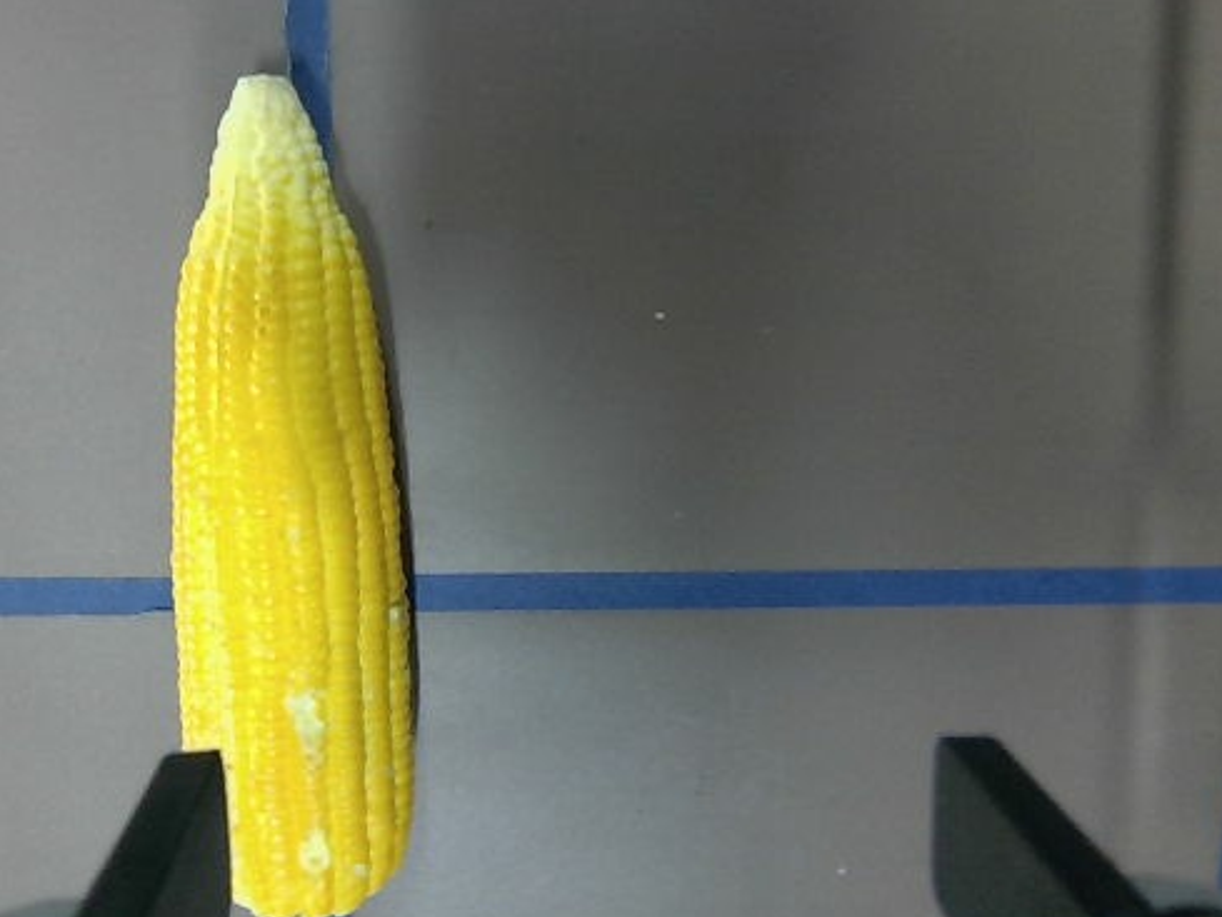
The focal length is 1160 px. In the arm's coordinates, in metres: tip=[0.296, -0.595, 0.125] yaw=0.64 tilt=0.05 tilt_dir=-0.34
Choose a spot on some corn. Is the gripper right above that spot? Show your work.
Corn: at (288, 525)
Where the gripper would land: (520, 505)
Gap right in the picture ≈ -0.050 m
Gap up in the picture ≈ 0.011 m
Picture right, in the arm's axes = (cos(yaw), sin(yaw)) = (cos(0.64), sin(0.64)) = (0.802, 0.597)
Picture up, in the arm's axes = (-sin(yaw), cos(yaw)) = (-0.597, 0.802)
Move = gap right · picture right + gap up · picture up = -0.050 · (0.802, 0.597) + 0.011 · (-0.597, 0.802) = (-0.047, -0.021) m
Target = tip + move = (0.296, -0.595) + (-0.047, -0.021) = (0.249, -0.616) m
Length of the move = √((-0.047)² + (-0.021)²) = 0.051 m
Lined up (within 0.02 m)? 0.051 ≥ 0.02, so no
